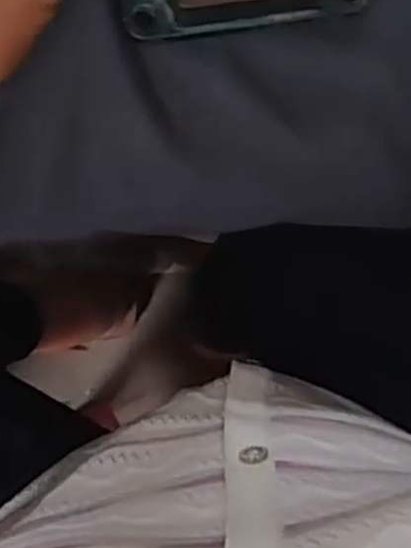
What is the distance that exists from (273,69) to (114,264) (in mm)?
494

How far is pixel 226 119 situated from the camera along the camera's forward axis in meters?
0.347

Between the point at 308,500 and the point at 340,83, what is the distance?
0.180 meters

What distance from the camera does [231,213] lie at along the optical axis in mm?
351

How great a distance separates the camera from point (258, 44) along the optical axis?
0.355 m

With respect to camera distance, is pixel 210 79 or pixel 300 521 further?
pixel 210 79

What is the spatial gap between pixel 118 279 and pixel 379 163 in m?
0.500

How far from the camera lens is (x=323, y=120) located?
35.6cm

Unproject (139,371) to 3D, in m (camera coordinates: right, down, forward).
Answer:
(-0.073, 0.102, 0.843)

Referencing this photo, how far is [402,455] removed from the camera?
358mm

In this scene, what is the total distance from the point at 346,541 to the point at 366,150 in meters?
0.171

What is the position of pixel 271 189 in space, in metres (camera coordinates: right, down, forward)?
(0.030, -0.039, 0.354)

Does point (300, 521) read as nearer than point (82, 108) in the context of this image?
Yes

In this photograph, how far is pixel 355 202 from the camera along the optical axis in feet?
1.190

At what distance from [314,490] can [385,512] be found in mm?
39

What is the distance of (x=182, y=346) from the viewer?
844mm

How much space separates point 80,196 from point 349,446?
0.530ft

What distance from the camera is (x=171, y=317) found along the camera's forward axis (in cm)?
84.5

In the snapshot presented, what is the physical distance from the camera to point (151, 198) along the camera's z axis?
1.123 ft

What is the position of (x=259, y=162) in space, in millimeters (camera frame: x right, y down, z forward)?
(24, -51, 351)
